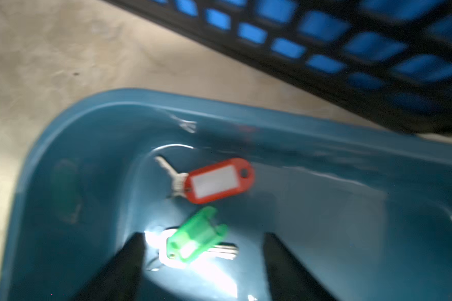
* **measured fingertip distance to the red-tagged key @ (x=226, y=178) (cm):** 4.1
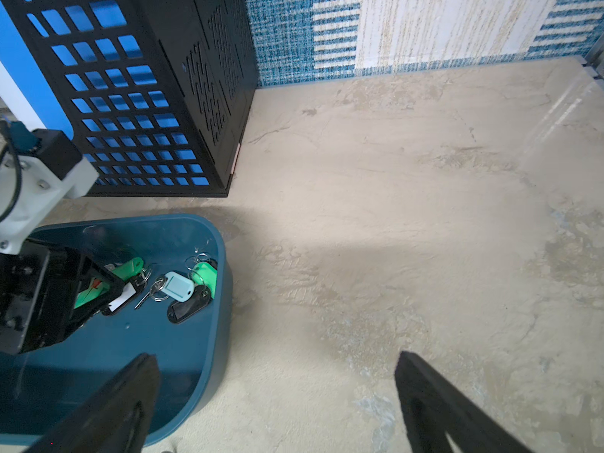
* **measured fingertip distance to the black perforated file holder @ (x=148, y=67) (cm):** 23.3
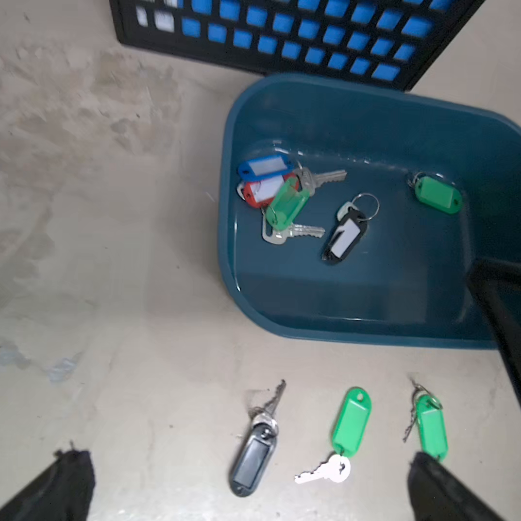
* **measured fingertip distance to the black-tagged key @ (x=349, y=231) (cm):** 20.7
